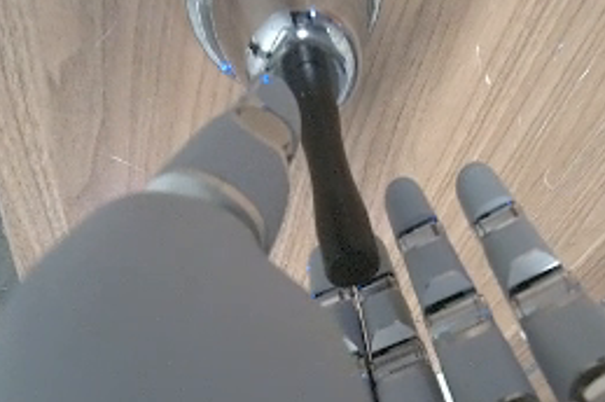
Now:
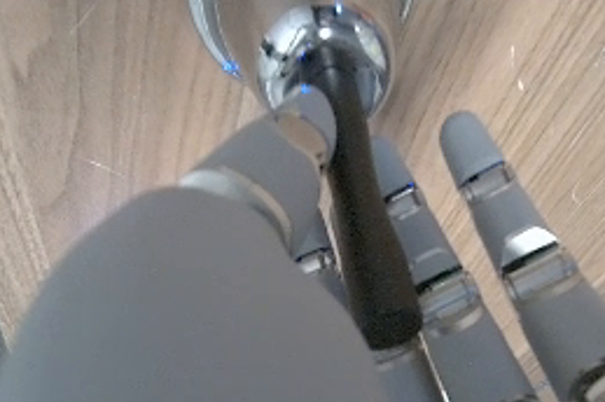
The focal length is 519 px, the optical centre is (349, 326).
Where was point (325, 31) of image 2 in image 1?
[302, 32]
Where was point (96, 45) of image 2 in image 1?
[118, 55]
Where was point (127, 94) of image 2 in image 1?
[143, 96]
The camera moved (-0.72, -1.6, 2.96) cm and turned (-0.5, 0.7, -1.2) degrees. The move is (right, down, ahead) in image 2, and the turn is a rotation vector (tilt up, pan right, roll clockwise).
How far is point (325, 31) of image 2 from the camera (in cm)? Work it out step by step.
Same point in image 1: (302, 32)
Lens distortion: small, but non-square pixels can throw off triangulation
Estimated depth ≈ 13.7 cm
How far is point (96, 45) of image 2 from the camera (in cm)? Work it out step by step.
Same point in image 1: (118, 55)
Lens distortion: small, but non-square pixels can throw off triangulation
Estimated depth ≈ 17.8 cm
